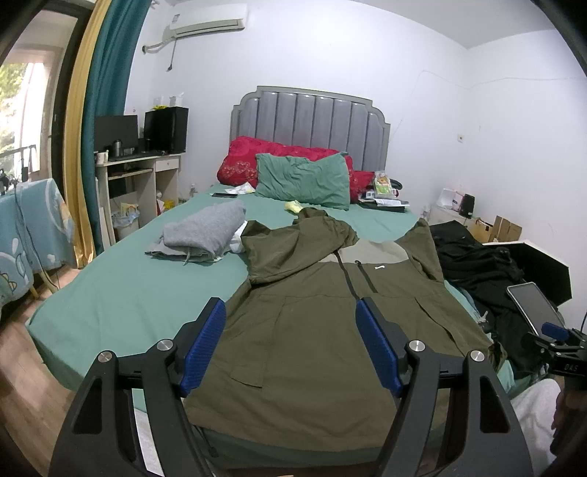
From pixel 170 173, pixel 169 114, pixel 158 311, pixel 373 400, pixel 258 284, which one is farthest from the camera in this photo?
pixel 170 173

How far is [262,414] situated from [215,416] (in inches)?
2.36

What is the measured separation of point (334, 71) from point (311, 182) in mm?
1293

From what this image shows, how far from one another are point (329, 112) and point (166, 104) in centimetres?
153.9

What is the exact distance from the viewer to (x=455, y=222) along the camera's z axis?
865 millimetres

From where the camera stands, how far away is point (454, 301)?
0.496 m

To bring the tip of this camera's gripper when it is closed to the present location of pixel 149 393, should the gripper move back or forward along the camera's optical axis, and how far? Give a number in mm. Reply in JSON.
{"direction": "back", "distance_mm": 84}

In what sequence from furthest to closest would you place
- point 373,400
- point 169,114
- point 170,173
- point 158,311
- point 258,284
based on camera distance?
point 170,173, point 169,114, point 258,284, point 158,311, point 373,400

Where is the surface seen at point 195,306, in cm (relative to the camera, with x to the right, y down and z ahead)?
(-21.2, 15.0, 45.7)

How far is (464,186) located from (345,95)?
1.749 m

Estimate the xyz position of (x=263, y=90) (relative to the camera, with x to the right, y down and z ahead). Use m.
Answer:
(-0.249, -1.372, 1.741)

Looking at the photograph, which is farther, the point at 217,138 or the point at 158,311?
the point at 217,138

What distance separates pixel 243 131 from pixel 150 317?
1.892 m

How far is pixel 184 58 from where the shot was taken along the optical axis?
158.8 cm

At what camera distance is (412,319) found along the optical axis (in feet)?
1.496

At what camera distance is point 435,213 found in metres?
2.096

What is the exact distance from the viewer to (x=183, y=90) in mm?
1722

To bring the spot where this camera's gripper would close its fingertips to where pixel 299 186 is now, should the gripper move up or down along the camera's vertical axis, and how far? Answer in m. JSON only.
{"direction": "up", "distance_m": 0.371}

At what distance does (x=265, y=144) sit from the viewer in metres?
1.725

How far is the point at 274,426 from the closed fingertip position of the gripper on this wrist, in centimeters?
21.2

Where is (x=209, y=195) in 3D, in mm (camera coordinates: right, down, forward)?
(-532, -285, 1392)

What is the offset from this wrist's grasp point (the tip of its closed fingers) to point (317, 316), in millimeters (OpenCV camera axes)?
(56, 128, 325)

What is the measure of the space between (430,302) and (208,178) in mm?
2125

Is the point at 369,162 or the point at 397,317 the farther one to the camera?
the point at 369,162

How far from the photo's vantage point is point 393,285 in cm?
59.1

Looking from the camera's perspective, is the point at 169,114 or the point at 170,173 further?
the point at 170,173

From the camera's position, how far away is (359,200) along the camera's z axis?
5.081ft
